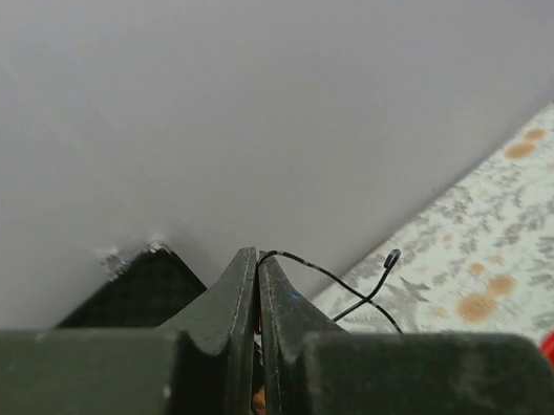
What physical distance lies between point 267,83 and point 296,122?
0.205ft

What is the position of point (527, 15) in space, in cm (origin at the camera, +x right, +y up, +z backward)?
(36.5, 28.1, -61.0)

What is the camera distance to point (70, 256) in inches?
18.19

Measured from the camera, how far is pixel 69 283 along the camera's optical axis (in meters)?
0.471

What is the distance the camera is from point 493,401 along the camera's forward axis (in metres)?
0.031

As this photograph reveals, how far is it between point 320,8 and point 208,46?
0.143 metres

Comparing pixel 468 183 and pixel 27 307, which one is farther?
pixel 468 183

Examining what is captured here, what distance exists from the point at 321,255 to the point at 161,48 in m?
0.348

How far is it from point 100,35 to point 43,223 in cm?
21.0

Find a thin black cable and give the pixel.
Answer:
[362,297]

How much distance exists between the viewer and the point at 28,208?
16.88 inches

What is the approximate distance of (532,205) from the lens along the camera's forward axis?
21.36 inches

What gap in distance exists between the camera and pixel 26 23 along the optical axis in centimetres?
37.6

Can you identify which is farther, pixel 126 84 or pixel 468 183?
pixel 468 183

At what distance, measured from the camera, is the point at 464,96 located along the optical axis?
0.613 meters

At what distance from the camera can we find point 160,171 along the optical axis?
1.547 feet

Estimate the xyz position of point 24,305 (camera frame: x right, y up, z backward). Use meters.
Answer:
(-0.291, -0.113, -0.459)

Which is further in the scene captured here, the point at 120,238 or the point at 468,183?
the point at 468,183
